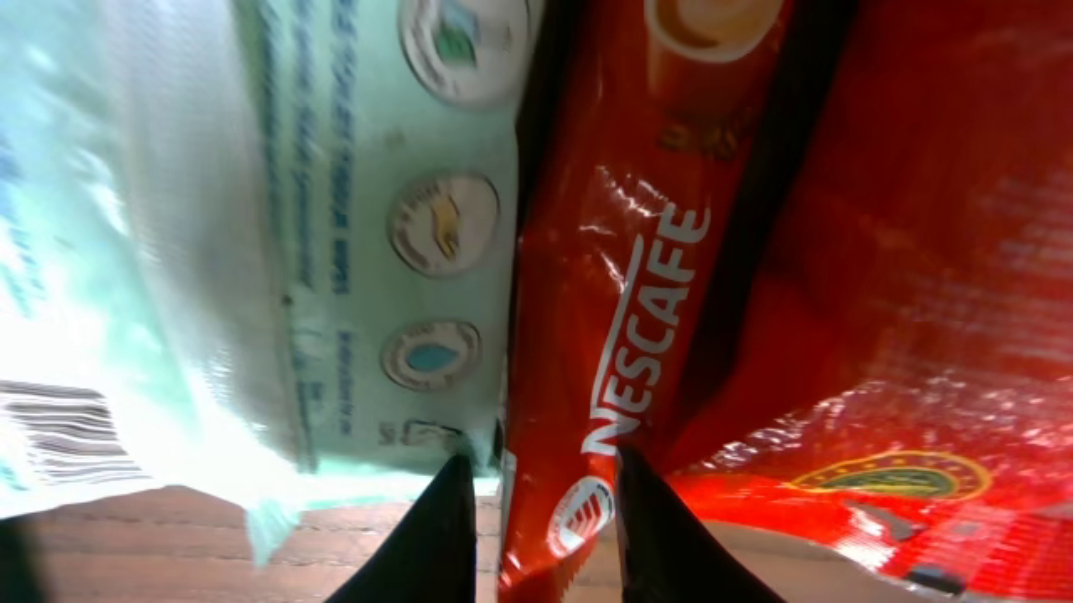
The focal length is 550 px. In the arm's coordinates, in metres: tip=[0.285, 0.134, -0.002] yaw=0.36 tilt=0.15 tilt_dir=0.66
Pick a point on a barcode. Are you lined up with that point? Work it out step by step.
Barcode: pixel (57, 424)
Spot straight below the gripper: (530, 498)
Offset right in the picture: about -0.063 m
Offset up in the picture: about 0.027 m
Picture right, in the arm's axes = (cos(yaw), sin(yaw)) = (cos(0.36), sin(0.36)) = (0.936, 0.352)
Picture up, in the arm's axes = (-sin(yaw), cos(yaw)) = (-0.352, 0.936)
Move = offset right * picture right + offset up * picture up = -0.063 * (0.936, 0.352) + 0.027 * (-0.352, 0.936) = (-0.068, 0.003) m
New position = tip + move = (0.285, 0.134) + (-0.068, 0.003) = (0.217, 0.137) m
Distance to move = sqrt((-0.068)^2 + 0.003^2) = 0.068 m
Lined up (within 0.02 m)? 0.068 >= 0.02, so no
